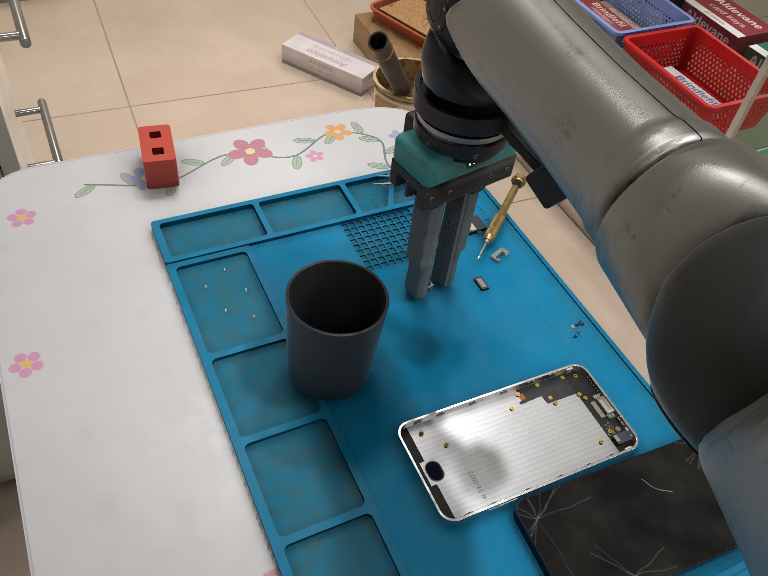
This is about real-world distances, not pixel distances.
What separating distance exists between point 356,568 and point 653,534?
7.37 inches

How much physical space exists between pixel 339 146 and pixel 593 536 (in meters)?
0.430

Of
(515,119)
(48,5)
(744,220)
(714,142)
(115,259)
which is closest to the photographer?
(744,220)

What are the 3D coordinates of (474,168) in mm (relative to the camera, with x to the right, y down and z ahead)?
(60, -79, 489)

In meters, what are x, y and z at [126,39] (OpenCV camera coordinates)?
(-0.705, -0.681, 2.016)

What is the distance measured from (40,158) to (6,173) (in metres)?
0.965

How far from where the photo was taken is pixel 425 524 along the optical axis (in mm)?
460

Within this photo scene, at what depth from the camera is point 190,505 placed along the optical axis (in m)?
0.457

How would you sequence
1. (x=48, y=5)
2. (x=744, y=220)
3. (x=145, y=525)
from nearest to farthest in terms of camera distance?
(x=744, y=220), (x=145, y=525), (x=48, y=5)

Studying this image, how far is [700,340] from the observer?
21.8cm

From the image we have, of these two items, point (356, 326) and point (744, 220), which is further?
point (356, 326)

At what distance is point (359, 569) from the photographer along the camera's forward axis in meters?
0.439

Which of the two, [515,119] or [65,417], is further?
[65,417]

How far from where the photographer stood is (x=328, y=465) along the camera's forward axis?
48.3 cm

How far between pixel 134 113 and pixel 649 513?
5.368 feet

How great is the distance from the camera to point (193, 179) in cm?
66.5

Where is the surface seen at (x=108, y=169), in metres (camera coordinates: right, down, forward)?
(-0.248, -0.107, 0.663)

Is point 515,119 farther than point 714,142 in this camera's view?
Yes

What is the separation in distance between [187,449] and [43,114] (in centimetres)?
73.8

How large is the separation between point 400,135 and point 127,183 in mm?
295

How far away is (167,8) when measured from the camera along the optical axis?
7.063 feet

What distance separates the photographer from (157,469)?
471 millimetres

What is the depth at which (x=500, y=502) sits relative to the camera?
18.43 inches
